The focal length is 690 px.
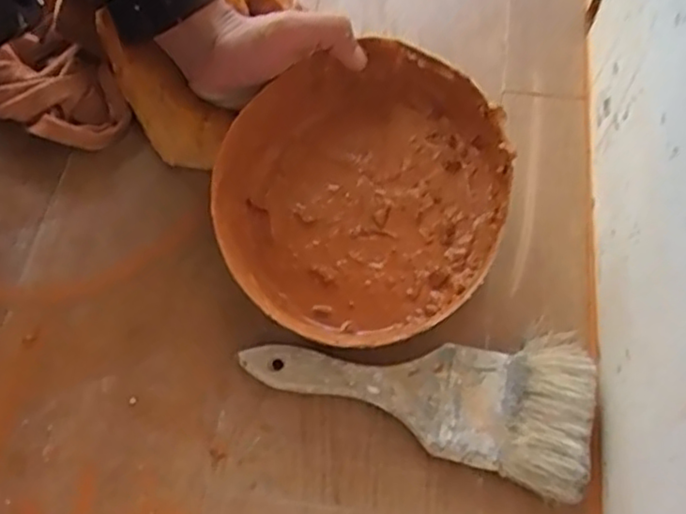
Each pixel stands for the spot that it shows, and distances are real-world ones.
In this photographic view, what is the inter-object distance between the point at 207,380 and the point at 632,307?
243 mm

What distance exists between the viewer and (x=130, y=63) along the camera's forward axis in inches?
18.10

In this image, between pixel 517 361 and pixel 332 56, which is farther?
pixel 332 56

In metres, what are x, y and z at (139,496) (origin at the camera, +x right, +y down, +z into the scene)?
(-0.113, 0.133, 0.385)

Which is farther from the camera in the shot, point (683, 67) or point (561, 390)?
point (561, 390)

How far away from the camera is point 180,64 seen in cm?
45.9

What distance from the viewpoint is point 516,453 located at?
36.6 centimetres

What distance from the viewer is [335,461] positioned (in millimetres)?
390

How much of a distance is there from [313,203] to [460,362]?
0.140 metres

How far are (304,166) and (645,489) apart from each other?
0.900 ft

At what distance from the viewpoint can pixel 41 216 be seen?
1.543 feet

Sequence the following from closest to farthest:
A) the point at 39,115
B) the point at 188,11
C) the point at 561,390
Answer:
1. the point at 561,390
2. the point at 188,11
3. the point at 39,115

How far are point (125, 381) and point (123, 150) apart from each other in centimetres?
17.2

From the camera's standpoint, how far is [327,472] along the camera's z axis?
0.387 m

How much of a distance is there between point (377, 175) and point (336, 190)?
28 millimetres

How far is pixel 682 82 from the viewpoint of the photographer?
1.067 feet

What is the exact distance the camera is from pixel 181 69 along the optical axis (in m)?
0.462

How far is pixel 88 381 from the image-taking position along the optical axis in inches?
16.40

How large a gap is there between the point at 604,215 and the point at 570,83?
0.398ft

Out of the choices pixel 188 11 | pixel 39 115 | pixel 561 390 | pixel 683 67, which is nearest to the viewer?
pixel 683 67

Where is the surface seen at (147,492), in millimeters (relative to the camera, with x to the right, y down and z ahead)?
(-109, 131, 386)

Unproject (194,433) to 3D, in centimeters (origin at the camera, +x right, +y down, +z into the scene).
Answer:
(-8.5, 10.2, 39.9)
